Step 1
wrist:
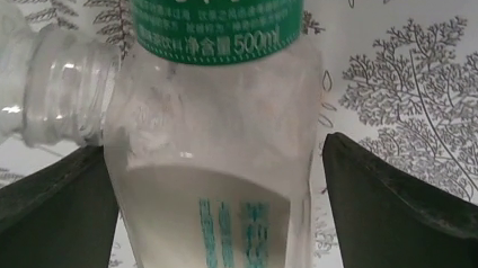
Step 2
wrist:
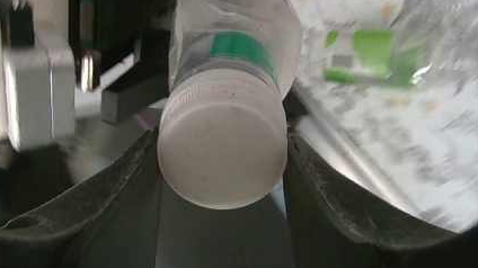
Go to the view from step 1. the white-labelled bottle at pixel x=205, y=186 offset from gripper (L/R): Left by 0.3 centimetres
